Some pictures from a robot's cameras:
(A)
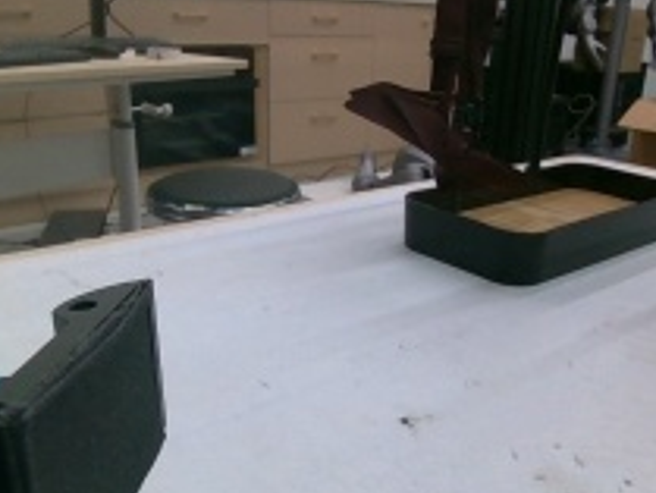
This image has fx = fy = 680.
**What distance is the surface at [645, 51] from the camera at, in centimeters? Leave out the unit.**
367.2

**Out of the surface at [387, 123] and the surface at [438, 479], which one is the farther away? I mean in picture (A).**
surface at [387, 123]

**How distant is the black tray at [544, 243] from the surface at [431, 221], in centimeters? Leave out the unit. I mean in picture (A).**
6.8

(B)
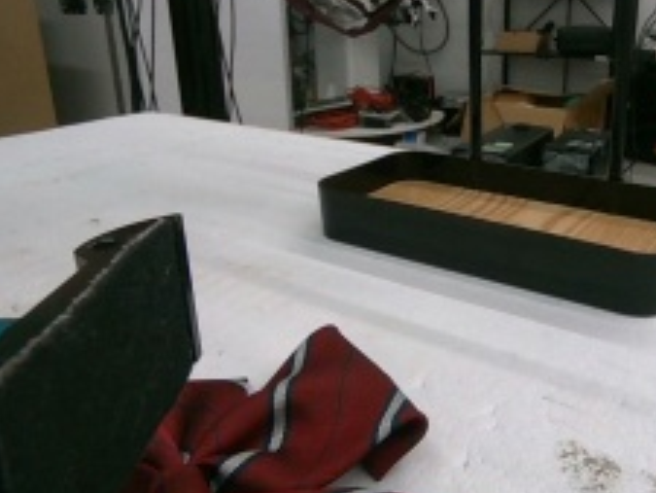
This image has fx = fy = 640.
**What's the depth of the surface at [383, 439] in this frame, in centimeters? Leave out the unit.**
17.6

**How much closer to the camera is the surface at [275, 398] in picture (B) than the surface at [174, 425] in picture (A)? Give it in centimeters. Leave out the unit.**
3.2

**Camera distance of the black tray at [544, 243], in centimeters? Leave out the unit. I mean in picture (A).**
35.6

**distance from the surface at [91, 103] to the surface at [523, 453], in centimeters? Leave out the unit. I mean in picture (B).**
236.7

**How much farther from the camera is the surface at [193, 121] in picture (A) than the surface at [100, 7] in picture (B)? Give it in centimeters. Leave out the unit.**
73.4

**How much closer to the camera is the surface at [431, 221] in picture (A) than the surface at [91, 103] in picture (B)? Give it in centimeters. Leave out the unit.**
192.6

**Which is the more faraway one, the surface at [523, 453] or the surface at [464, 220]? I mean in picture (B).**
surface at [464, 220]

